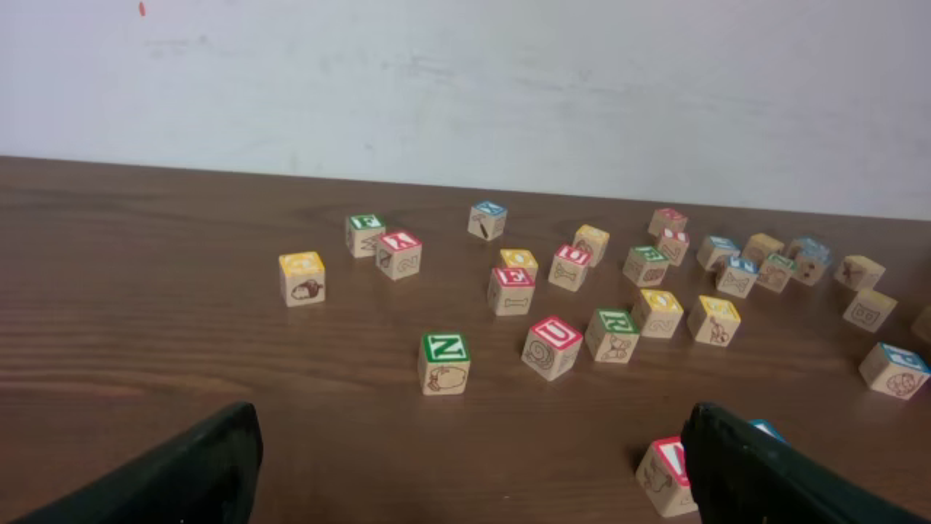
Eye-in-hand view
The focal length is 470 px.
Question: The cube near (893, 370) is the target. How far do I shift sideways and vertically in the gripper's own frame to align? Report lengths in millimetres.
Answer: You'd move 344mm right and 173mm down.

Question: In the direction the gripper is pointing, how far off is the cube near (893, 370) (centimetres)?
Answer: 23.2cm.

